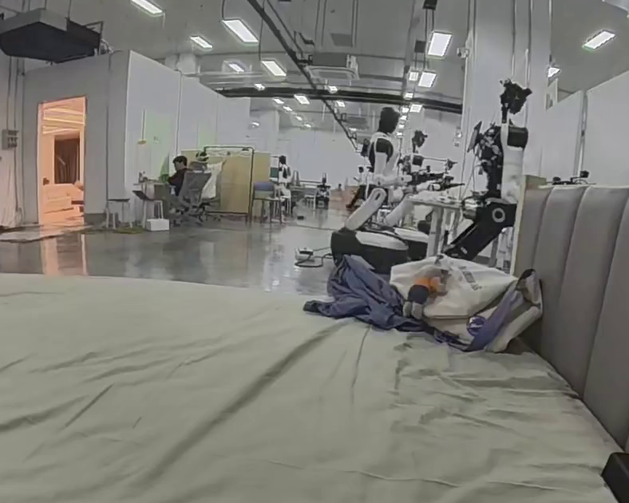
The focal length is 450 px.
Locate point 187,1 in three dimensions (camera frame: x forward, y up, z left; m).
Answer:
(6.912, 4.334, 1.961)

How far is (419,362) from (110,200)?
7152mm

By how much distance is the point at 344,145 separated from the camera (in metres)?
7.631

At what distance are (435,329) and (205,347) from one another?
0.475 m

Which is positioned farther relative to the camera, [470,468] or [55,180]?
[55,180]

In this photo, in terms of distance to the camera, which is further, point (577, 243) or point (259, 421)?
point (577, 243)

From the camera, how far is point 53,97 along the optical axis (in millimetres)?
7026

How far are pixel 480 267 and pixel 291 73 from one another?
7.752m

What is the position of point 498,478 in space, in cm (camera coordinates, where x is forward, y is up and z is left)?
(40.5, -22.2, -19.7)

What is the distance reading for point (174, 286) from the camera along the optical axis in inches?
45.32

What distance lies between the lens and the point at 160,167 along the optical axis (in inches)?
298.75

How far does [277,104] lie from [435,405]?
7.850 metres

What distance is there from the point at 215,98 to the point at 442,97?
384.6cm

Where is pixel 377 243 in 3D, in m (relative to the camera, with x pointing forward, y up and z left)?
(4.226, 0.082, -0.582)

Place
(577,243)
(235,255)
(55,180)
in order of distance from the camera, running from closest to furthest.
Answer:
(577,243) → (235,255) → (55,180)

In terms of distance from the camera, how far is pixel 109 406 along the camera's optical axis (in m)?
0.483

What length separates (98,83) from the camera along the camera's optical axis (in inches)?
272.63

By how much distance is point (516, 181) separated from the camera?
238.8 centimetres

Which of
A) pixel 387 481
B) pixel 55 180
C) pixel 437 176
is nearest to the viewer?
pixel 387 481

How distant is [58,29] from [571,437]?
8002 mm

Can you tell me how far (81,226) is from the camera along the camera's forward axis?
22.537ft

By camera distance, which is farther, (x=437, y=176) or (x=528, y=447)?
(x=437, y=176)

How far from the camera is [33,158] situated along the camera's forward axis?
7059 millimetres
